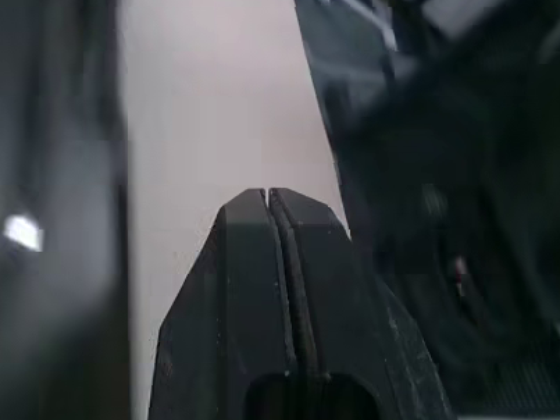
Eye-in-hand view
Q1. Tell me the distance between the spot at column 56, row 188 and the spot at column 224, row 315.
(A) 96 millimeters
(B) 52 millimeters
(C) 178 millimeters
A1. A

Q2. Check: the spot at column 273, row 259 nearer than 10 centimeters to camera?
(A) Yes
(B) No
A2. A

